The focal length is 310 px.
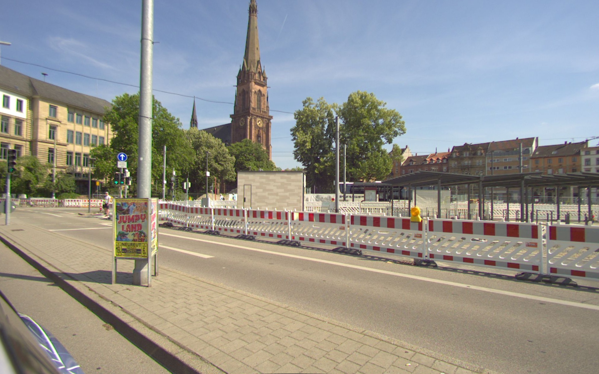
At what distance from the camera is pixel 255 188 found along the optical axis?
57.2ft

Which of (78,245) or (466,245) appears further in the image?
(466,245)

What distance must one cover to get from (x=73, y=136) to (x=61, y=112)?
506 centimetres

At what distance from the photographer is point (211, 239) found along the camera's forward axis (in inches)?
447

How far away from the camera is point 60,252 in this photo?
24.0ft

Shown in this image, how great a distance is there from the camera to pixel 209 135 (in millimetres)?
69266

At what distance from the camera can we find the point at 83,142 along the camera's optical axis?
66.7 meters

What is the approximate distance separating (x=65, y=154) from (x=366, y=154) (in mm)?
59683

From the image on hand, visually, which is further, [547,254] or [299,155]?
[299,155]

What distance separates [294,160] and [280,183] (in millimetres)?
41439

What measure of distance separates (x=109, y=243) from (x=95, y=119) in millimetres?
73439

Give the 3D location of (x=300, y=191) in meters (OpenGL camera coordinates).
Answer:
(0.31, -0.30, -17.19)

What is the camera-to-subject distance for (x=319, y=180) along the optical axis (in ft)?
195

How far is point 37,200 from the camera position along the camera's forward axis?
154ft

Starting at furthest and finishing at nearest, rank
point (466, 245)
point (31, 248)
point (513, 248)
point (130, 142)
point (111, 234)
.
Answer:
point (130, 142), point (111, 234), point (513, 248), point (466, 245), point (31, 248)

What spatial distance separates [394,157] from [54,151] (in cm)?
6611

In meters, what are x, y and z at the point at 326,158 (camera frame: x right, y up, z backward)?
(5.55, 4.70, -54.93)

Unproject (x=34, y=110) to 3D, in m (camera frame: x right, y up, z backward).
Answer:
(-49.00, 13.75, -58.58)

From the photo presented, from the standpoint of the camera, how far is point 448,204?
21229 millimetres

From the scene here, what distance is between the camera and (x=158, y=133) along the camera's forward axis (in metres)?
57.4

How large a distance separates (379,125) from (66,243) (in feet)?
186

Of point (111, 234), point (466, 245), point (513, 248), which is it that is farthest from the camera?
point (111, 234)

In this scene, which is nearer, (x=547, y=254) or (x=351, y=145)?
(x=547, y=254)
